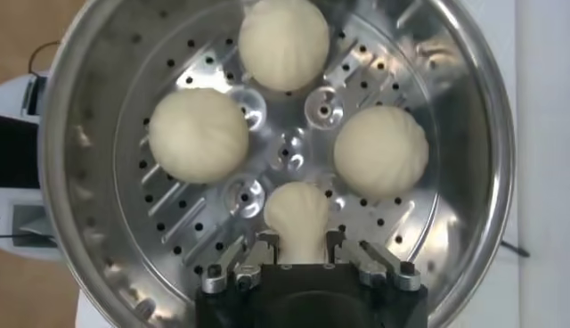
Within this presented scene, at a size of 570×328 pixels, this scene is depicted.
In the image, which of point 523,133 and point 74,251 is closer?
point 74,251

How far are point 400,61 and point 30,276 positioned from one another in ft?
4.49

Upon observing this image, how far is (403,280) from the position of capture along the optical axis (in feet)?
0.47

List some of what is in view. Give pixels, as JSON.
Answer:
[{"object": "small cream-white dough bun", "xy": [297, 217]}]

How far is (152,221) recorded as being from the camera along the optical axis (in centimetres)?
23.4

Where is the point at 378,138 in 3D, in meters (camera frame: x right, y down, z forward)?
(0.061, -0.021, 0.198)

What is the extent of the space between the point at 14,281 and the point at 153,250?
4.023 feet

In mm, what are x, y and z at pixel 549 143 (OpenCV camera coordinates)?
(386, -37, 428)

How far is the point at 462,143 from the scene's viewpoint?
0.23m

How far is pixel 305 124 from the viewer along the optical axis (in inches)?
9.83

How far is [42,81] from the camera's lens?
87.6cm

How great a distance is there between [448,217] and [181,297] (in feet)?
0.70

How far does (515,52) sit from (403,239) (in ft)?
1.30

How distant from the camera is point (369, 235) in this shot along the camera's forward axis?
256 mm

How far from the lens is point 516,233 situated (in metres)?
0.41

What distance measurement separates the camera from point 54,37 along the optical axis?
1.09 m

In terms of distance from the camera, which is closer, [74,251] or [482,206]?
[74,251]

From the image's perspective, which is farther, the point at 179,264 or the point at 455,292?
the point at 179,264
